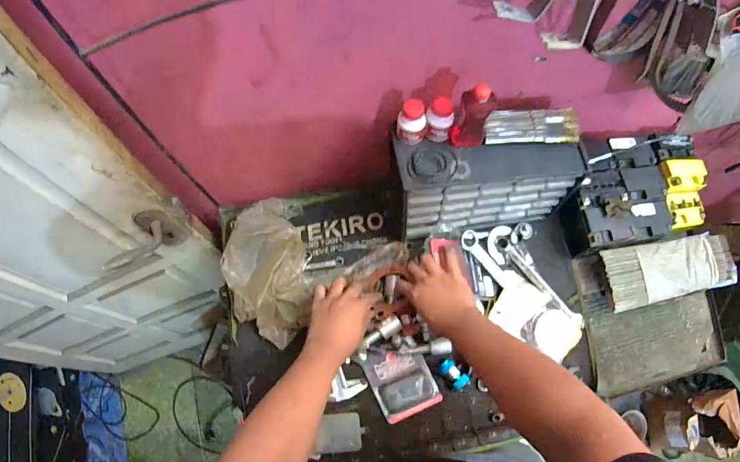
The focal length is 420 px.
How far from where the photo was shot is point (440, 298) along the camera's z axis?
1.893 feet

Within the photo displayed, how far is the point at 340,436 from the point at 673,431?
1.167 metres

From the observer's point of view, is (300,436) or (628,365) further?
(628,365)

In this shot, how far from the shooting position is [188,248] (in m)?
0.781

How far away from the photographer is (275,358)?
0.718 metres

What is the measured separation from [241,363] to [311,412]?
0.280 m

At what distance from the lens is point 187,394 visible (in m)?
1.396

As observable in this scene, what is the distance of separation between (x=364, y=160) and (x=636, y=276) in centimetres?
55.5

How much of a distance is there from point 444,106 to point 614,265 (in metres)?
0.435

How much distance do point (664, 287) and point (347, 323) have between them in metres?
0.600

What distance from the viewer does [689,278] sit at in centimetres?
65.9

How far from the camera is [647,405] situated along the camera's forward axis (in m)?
1.310

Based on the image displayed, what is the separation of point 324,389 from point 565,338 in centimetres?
43.9

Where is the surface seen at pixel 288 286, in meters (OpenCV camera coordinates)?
(-0.138, 0.092, 0.705)

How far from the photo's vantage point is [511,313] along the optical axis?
0.697 m

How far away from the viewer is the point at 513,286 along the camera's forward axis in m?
0.721

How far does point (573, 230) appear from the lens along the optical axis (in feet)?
2.508

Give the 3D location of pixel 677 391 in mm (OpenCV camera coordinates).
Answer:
(1206, 580, 1241)

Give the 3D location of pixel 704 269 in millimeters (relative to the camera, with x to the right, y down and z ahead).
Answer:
(677, 49, 661)
